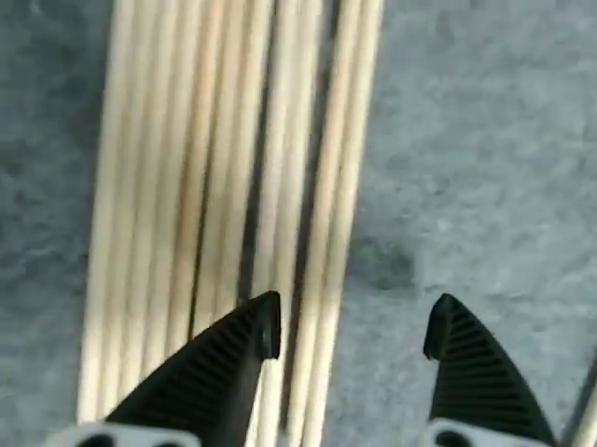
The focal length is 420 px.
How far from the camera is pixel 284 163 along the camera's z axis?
4.83 inches

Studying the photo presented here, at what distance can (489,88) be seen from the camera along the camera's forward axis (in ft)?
0.41

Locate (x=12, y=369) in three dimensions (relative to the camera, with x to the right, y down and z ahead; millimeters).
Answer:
(-87, 43, 123)

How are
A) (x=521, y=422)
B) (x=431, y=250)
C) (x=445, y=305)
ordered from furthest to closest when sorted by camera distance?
1. (x=431, y=250)
2. (x=445, y=305)
3. (x=521, y=422)

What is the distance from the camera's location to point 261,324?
108mm

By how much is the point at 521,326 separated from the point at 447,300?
1.70 inches

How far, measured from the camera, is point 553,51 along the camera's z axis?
0.13m

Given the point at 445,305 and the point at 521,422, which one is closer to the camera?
the point at 521,422

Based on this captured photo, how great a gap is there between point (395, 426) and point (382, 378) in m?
0.02

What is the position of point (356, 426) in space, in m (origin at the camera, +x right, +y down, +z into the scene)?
(0.015, 0.065, 0.135)

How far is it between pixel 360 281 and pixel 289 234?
27mm

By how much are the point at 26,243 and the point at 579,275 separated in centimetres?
16.8

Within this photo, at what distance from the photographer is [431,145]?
0.13 m

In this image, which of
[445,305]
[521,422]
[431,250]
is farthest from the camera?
[431,250]

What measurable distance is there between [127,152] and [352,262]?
72 millimetres

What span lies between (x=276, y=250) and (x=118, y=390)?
0.202 ft

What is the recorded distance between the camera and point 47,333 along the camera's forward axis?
12.3cm

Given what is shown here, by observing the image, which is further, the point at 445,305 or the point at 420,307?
the point at 420,307

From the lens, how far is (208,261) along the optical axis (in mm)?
124

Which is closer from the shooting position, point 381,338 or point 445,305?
point 445,305

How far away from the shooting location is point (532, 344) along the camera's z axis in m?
0.14

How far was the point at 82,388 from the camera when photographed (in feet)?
0.40

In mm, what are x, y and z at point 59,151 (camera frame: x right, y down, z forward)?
(-69, -20, 117)
